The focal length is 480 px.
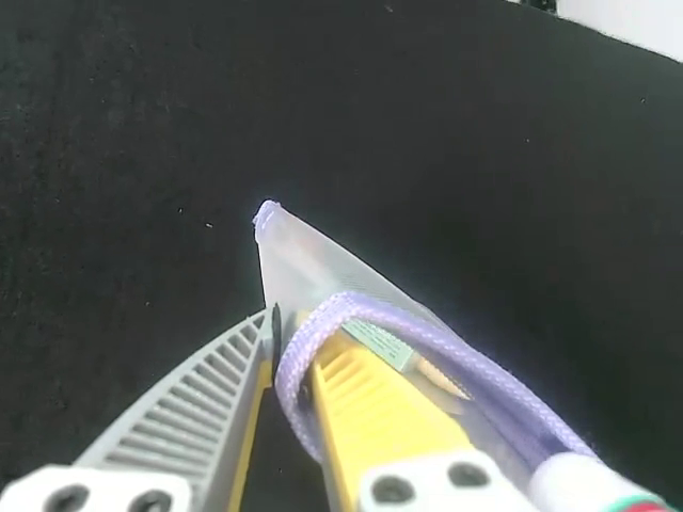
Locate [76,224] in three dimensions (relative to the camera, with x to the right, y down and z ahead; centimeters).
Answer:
(-15.1, -1.5, 28.9)

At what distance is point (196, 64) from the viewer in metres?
0.33

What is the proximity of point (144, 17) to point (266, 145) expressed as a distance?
11.7cm

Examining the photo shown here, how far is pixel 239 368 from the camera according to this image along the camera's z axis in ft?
0.36

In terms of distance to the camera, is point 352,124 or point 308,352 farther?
point 352,124

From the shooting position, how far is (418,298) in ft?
1.08

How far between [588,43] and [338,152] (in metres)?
0.25

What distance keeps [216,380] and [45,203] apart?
23.9 centimetres

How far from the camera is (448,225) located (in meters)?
0.35

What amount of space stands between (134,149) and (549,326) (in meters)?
0.31

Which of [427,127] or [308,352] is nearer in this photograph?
[308,352]

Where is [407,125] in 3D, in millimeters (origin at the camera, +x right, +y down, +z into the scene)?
(56, -91, 355)

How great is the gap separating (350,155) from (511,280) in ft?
0.48

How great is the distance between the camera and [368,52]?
0.36 m

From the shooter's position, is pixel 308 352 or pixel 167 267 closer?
pixel 308 352

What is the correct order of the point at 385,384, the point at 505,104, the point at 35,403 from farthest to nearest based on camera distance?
1. the point at 505,104
2. the point at 35,403
3. the point at 385,384

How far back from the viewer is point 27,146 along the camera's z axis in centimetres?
29.1

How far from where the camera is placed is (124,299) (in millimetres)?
286

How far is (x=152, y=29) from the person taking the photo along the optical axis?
1.063 feet

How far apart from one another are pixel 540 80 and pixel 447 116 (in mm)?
93

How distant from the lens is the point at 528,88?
0.39 meters

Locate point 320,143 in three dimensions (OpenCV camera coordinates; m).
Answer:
(-0.007, -0.074, 0.336)

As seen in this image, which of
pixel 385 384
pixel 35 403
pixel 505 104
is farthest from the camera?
pixel 505 104
